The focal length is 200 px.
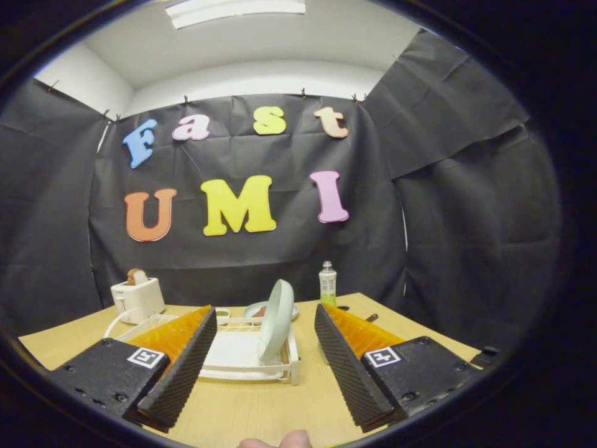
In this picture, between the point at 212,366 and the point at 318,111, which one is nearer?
the point at 212,366

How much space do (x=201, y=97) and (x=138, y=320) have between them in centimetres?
149.0

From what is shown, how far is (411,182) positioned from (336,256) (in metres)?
0.623

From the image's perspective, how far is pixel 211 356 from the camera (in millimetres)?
325

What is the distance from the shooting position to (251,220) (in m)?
0.923

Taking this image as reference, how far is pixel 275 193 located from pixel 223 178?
0.900 feet

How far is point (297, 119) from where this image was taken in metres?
1.056

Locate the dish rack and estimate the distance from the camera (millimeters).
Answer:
(237, 354), 348 millimeters

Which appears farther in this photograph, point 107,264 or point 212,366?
point 107,264

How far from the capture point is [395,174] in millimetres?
1055

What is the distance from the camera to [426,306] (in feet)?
2.697

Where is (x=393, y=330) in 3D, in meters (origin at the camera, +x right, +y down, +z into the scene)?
(0.280, 0.328, 0.433)

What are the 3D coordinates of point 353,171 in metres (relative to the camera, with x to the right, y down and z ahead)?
(0.312, -0.330, 1.047)

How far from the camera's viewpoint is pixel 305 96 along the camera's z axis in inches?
43.35

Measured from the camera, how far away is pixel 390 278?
101.1cm

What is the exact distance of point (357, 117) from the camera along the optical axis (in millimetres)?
1117

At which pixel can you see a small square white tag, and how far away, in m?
[147,357], 0.045 m

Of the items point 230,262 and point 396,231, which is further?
point 396,231

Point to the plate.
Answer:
(275, 319)

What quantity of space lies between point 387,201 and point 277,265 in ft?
2.359

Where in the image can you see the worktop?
(249, 405)

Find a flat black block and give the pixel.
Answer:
(112,373)
